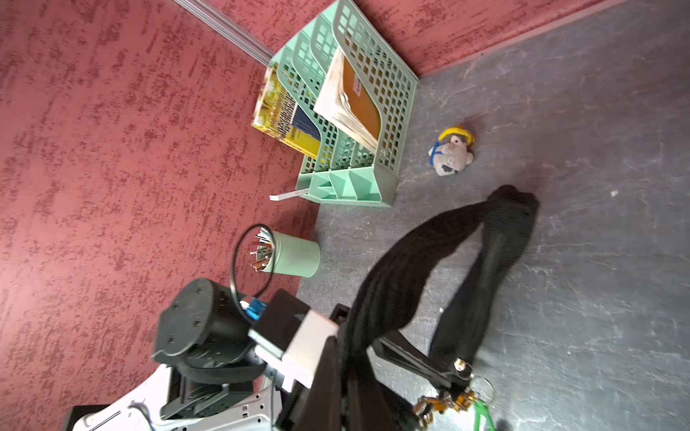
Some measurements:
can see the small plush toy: 1.
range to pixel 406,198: 22.1 inches.
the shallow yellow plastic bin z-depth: Can't see any shallow yellow plastic bin.
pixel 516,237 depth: 13.9 inches.
